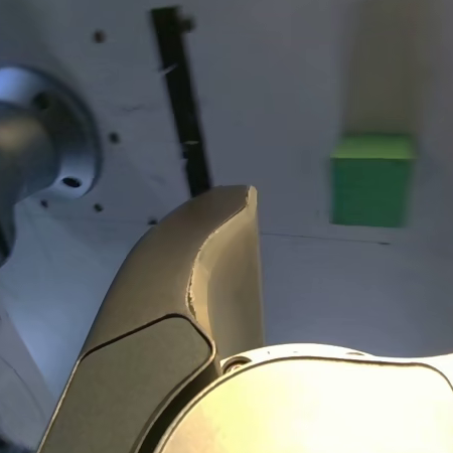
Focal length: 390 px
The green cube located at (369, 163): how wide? about 3.7 cm
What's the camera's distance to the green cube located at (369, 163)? about 19.5 cm
